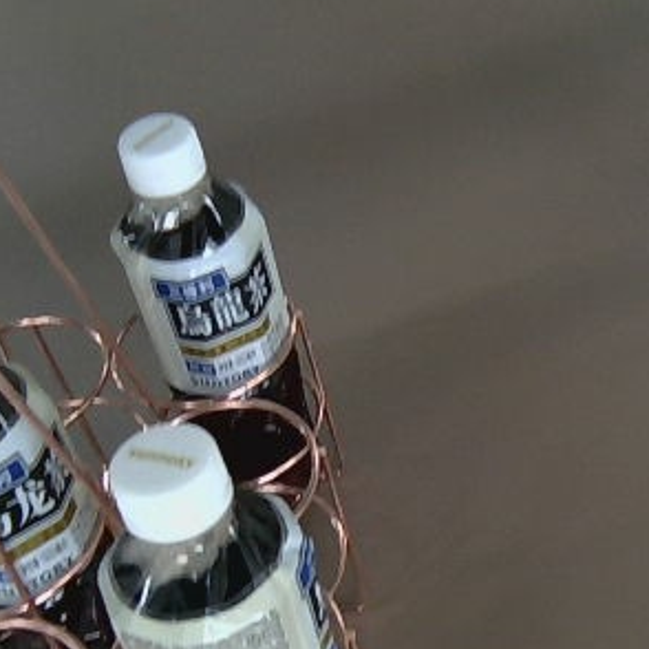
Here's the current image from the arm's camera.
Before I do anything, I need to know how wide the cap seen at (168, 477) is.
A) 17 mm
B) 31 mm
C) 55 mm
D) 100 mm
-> B
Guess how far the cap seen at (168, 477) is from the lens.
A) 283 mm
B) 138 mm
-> A
